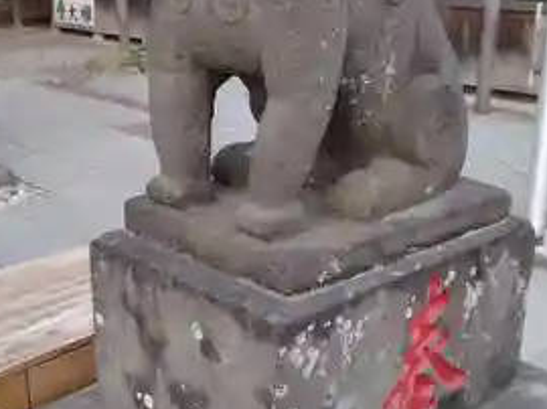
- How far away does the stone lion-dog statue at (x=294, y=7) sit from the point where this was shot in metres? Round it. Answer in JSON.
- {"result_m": 1.6}
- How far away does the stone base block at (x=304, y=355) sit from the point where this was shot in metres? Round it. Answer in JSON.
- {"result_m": 1.6}
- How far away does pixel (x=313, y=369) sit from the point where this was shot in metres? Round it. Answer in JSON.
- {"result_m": 1.6}
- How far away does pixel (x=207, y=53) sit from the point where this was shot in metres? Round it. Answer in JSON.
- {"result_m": 1.7}
